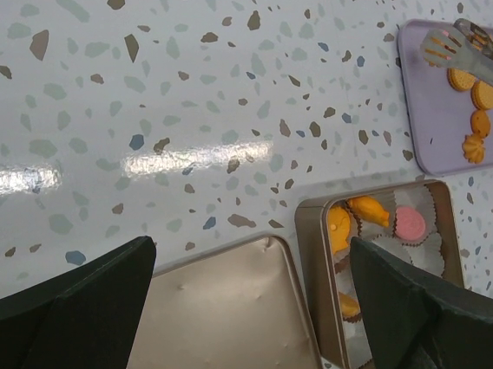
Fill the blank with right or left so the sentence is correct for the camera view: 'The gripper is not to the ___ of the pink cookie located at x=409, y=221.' Right.
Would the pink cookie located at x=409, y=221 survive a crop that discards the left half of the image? Yes.
